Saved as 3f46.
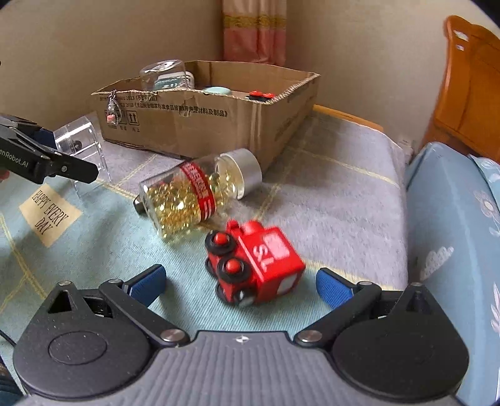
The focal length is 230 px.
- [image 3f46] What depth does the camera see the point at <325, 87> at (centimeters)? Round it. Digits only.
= 94
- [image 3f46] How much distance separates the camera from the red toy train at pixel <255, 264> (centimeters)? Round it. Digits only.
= 13
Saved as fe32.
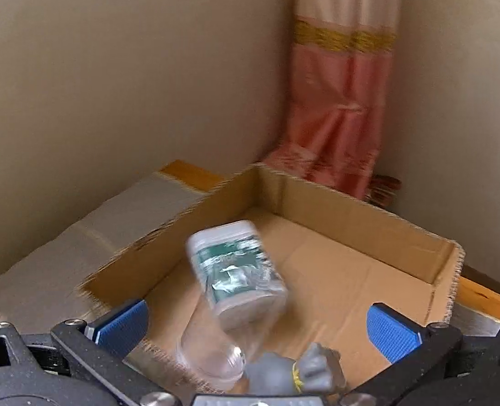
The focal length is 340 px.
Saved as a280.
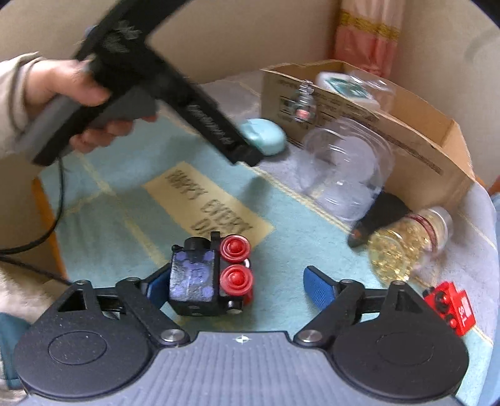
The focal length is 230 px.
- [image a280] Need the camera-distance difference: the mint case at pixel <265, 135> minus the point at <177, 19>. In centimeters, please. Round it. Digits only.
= -6
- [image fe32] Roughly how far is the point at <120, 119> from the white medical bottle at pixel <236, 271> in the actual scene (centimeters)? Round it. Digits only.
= 34
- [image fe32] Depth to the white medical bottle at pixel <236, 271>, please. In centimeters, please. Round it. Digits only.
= 27
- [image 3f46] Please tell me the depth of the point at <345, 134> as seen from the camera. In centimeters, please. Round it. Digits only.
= 32
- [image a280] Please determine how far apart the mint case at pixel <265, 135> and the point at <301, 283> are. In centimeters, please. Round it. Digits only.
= 15
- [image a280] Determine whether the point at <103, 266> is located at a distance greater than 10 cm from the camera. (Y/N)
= Y
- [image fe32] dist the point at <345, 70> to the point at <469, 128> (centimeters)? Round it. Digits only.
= 47
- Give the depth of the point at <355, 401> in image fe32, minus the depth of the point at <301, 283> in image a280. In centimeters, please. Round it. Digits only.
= -10
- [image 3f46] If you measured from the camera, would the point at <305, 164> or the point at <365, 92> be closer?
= point at <305, 164>
